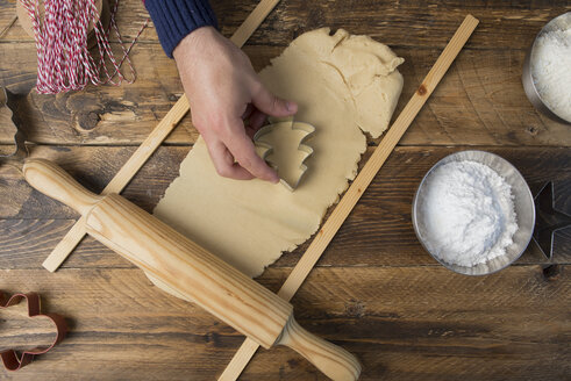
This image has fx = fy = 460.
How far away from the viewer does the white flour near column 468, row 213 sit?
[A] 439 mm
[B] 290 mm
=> [A]
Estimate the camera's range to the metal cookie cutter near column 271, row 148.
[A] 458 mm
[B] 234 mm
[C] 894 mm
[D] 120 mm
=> [A]
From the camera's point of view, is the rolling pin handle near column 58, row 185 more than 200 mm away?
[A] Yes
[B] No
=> [A]
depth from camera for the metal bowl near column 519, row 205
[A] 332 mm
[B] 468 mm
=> [B]
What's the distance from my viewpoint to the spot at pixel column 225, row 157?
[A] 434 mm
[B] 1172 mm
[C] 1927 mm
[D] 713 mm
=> [A]
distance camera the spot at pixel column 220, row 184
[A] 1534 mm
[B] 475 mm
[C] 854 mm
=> [B]
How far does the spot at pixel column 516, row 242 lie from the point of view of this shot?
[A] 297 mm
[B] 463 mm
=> [B]
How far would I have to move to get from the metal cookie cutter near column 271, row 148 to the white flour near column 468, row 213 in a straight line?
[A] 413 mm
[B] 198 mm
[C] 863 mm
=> [B]
